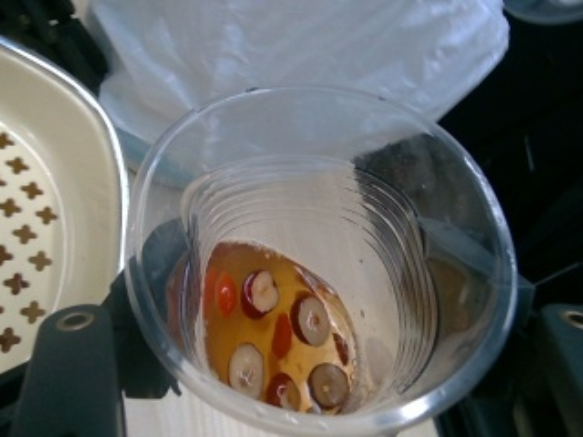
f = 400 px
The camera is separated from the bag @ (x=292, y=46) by 0.19 m.
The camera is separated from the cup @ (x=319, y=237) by 0.17 m.
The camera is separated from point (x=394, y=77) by 0.21 m.
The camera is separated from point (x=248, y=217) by 0.16 m.
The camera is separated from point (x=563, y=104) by 1.37 m.
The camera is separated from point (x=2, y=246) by 0.13 m.
